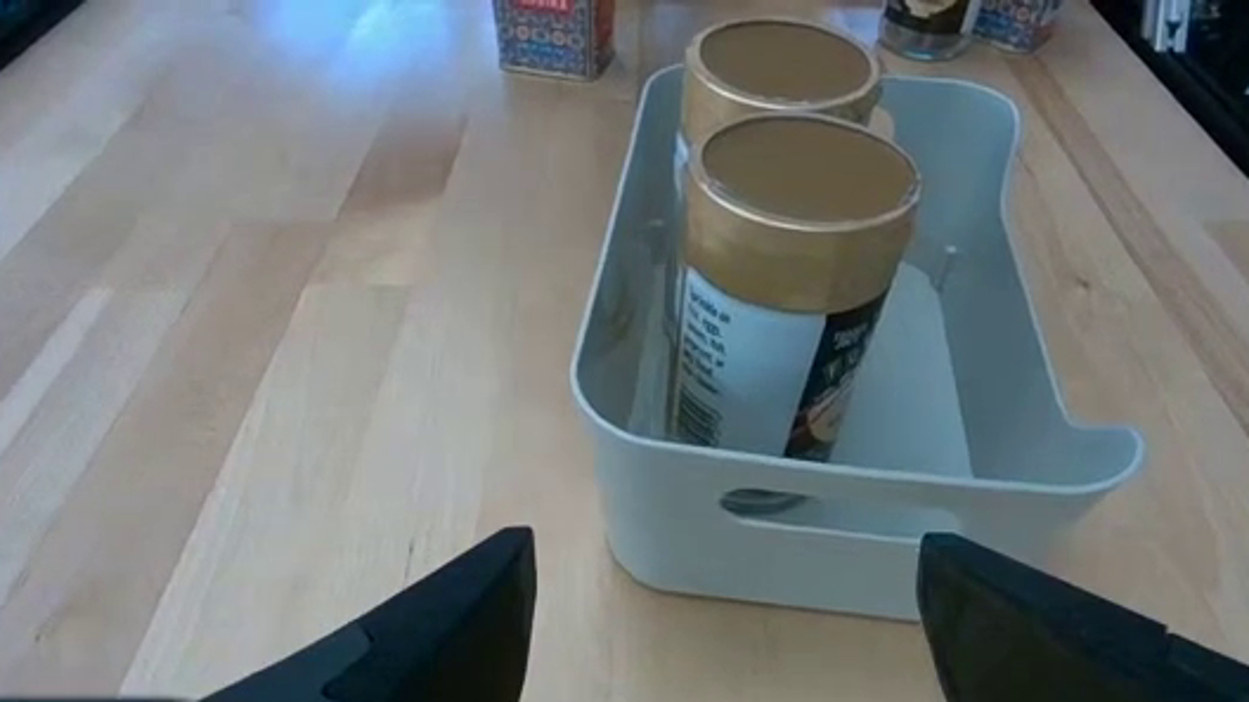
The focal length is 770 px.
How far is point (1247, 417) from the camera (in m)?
0.294
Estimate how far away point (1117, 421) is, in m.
0.291
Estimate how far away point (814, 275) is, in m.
0.183
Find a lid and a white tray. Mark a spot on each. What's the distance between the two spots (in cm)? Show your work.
Lid: pixel (803, 180), depth ≈ 18.8 cm
White tray: pixel (966, 459), depth ≈ 27.5 cm
Offset in the image plane ≈ 10.6 cm
Depth offset = 27.5 - 18.8 = 8.7 cm
Total distance = sqrt(offset in the image plane^2 + depth offset^2) = sqrt(10.6^2 + 8.7^2) = 13.7 cm
